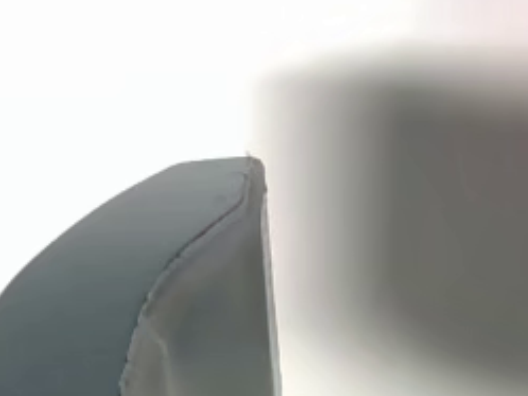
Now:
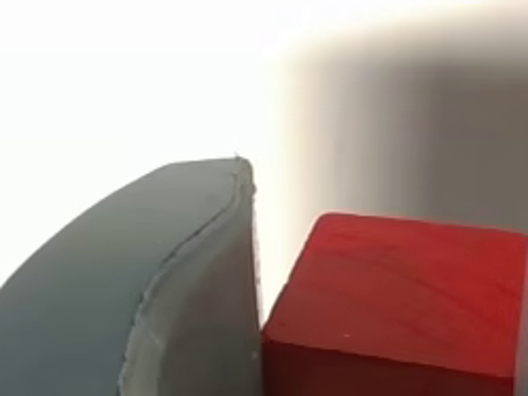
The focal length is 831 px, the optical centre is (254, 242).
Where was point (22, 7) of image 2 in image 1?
[69, 172]
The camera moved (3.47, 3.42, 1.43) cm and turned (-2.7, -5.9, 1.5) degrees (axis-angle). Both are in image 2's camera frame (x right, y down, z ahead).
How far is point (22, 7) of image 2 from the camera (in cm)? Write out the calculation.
Match in image 1: (69, 172)
Lens distortion: small
With the camera's turn undone = (69, 172) rotated by (2.7, 5.9, -1.5) degrees = (154, 138)
Disparity in x = 154 - 22 = 132 px
Pixels from centre = 154 - 254 = -100 px
Depth = (focal length * move right - pixels from centre * move ahead) / disparity = (831 * 3.47 - (-100) * 1.43) / 132 = (2883.57 - (-143)) / 132 = 3026.57 / 132 = 22.9 cm
